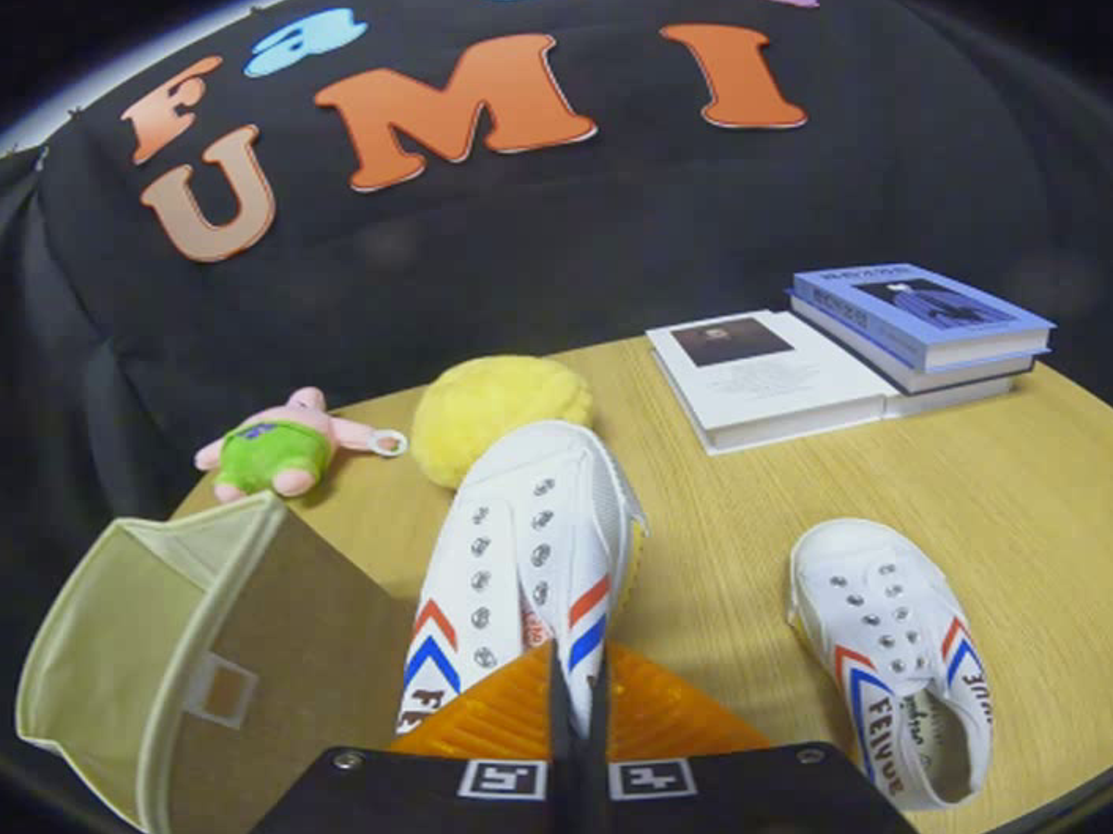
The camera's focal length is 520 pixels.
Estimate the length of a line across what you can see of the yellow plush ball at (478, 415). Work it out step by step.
Physical size ≈ 15.1 cm
Opposite edges: (412, 446), (572, 371)
Size in the image = √((572 - 412)² + (446 - 371)²) = 177 px
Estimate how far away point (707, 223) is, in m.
0.679
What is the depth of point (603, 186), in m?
0.642
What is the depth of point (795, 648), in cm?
25.3
